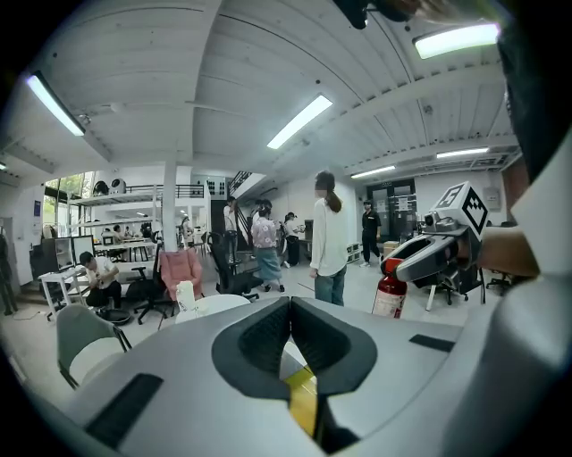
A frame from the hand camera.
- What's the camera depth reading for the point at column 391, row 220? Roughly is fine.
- 14 ft
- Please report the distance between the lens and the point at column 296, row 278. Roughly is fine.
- 10 ft
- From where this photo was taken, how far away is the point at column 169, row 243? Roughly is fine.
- 7 ft
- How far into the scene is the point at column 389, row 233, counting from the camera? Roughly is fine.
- 14 ft
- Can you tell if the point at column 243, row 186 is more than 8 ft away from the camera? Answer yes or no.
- yes
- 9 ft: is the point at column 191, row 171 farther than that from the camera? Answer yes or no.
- yes
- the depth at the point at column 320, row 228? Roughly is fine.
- 4 ft
